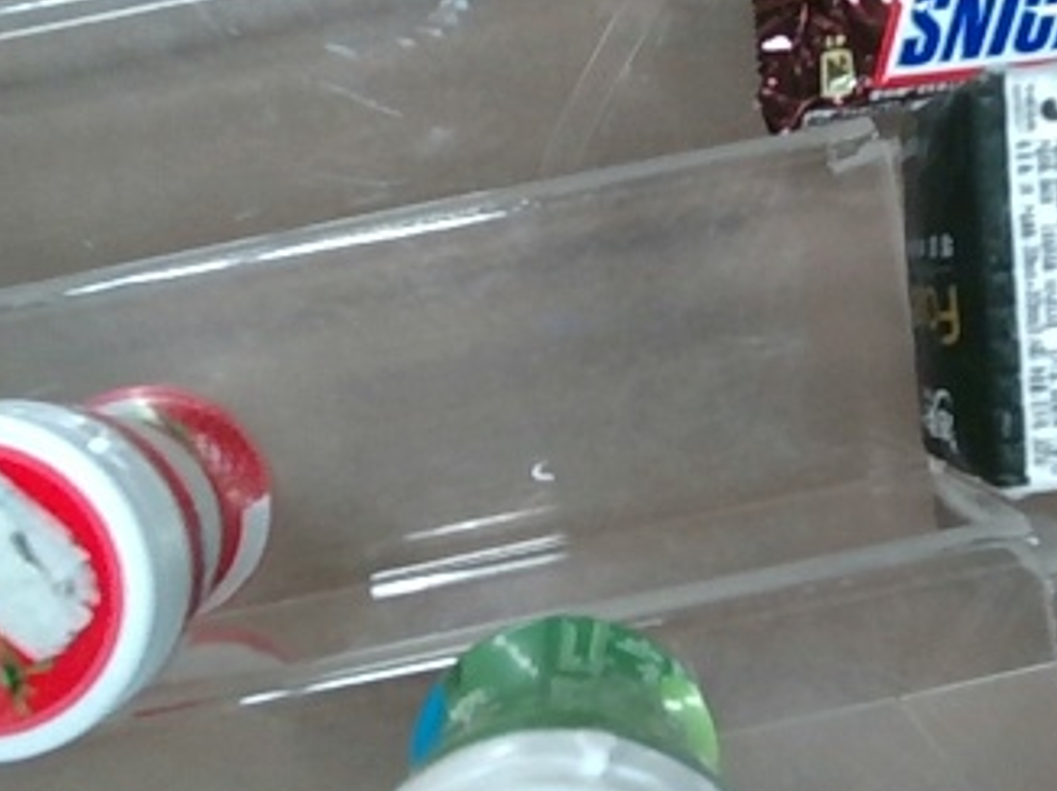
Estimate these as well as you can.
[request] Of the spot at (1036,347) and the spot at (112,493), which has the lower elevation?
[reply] the spot at (1036,347)
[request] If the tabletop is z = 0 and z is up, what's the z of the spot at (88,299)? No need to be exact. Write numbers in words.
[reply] zero centimetres
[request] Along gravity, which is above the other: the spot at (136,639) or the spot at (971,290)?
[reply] the spot at (136,639)
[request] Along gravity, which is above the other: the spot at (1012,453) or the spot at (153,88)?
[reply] the spot at (1012,453)
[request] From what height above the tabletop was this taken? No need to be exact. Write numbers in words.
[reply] thirty-six centimetres
